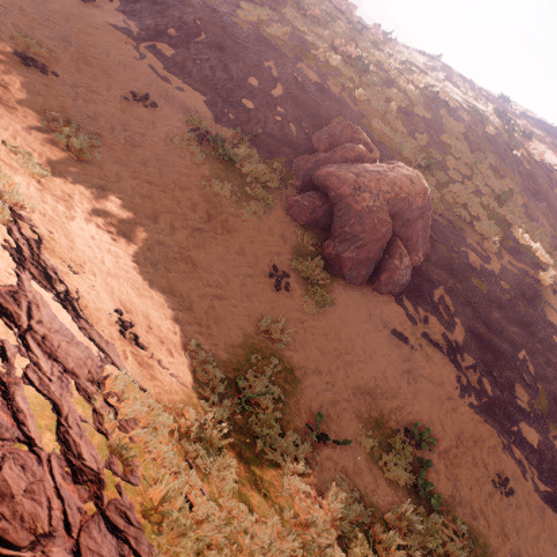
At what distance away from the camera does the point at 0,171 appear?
19.5ft

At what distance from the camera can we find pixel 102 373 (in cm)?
420

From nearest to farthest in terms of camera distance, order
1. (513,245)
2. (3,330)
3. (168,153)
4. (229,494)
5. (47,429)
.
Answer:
(47,429)
(3,330)
(229,494)
(168,153)
(513,245)

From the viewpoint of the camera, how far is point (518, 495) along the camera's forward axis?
9.19 meters

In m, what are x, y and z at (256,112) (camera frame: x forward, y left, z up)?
(13.71, 0.60, 5.01)

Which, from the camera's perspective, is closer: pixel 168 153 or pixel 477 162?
pixel 168 153

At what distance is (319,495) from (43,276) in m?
4.38

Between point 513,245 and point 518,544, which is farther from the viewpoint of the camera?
point 513,245

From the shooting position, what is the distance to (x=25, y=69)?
9.45 metres

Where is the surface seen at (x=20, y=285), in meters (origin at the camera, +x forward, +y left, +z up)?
(4.09, 2.25, -0.08)

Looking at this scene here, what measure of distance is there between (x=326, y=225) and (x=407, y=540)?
789 cm

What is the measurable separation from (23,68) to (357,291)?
8507mm

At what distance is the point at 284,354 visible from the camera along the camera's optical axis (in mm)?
7892

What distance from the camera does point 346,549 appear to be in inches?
209

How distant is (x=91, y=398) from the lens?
375cm

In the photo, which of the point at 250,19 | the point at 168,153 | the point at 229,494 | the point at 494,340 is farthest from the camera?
the point at 250,19

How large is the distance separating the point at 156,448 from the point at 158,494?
44cm

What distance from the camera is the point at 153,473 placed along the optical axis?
3625 millimetres

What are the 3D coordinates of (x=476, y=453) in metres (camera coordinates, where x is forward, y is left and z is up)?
(9.31, -4.57, -4.04)

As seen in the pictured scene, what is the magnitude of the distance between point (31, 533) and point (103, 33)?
47.1ft

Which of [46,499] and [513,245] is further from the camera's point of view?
[513,245]

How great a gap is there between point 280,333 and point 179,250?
2424mm

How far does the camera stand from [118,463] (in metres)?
3.39
